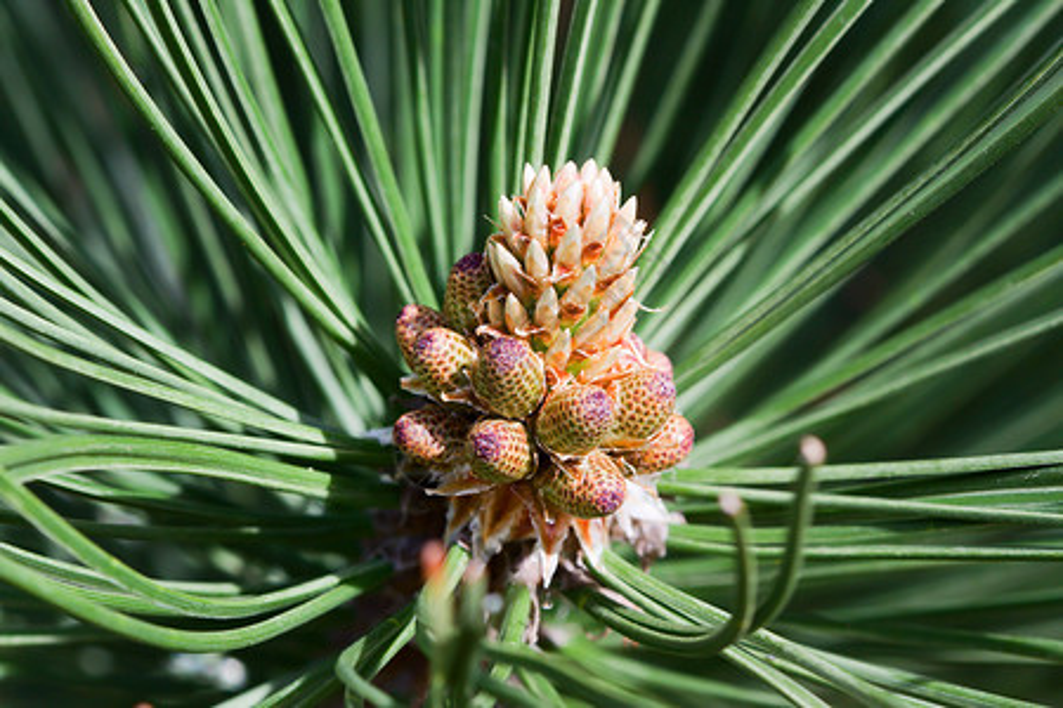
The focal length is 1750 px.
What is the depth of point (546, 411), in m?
0.224
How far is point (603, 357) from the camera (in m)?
0.234
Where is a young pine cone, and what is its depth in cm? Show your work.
Pixel: (546, 374)
Edge pixels: (546, 171), (546, 581)
Size in the image = 581 - 171 = 410 px
Actual size ≈ 5.4 cm
Depth = focal length × actual size / size in the image = 1750 × 5.4 / 410 = 23.0 cm
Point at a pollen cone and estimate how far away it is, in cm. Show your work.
Pixel: (582, 487)
Edge pixels: (537, 487), (624, 484)
Size in the image = √((624 - 537)² + (487 - 484)²) = 87 px
Actual size ≈ 1.1 cm
Depth = focal length × actual size / size in the image = 1750 × 1.1 / 87 = 22.1 cm
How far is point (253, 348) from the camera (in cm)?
30.0
